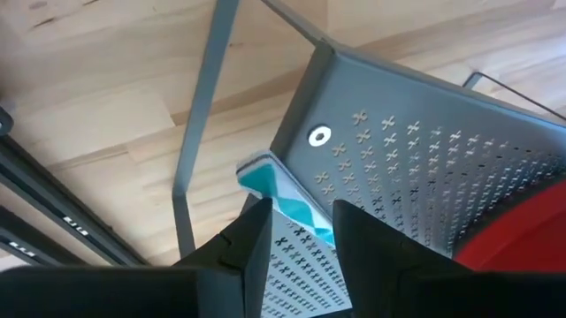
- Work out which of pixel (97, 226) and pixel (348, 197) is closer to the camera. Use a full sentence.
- Pixel (97, 226) and pixel (348, 197) differ in depth, and the closer of them is pixel (348, 197).
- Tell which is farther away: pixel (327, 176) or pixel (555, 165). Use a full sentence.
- Of the pair pixel (327, 176) and pixel (555, 165), the one farther out is pixel (555, 165).
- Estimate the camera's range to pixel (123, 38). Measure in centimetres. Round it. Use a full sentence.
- Measured from the camera, pixel (123, 38) is 20 cm away.
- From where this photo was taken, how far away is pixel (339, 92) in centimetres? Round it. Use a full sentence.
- As far as I can tell, pixel (339, 92) is 10 cm from the camera.
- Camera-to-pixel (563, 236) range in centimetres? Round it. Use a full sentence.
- The range from the camera to pixel (563, 236) is 18 cm.
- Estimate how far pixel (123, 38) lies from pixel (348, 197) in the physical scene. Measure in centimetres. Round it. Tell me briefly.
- Straight-line distance, pixel (348, 197) to pixel (123, 38): 19 cm.
